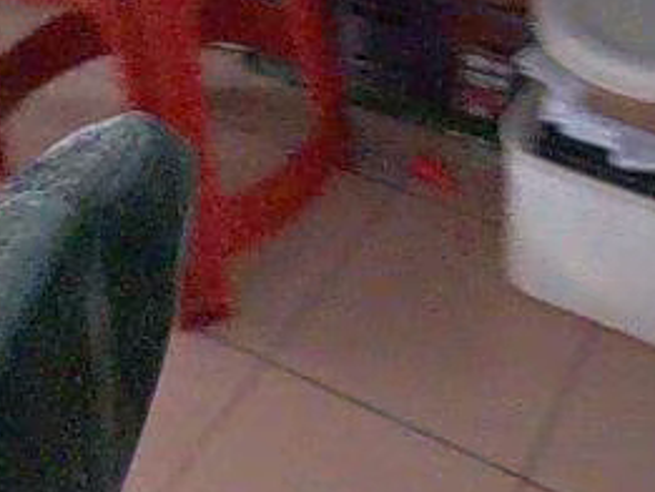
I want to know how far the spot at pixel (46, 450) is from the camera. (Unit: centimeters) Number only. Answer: 7.5
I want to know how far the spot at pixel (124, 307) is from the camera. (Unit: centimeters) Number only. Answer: 8.7
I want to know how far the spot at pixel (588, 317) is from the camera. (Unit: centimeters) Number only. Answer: 105.3
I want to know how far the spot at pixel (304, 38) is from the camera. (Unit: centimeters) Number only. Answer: 103.5
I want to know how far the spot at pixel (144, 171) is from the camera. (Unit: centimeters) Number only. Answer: 9.0
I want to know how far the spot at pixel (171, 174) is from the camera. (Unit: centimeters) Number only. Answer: 9.7
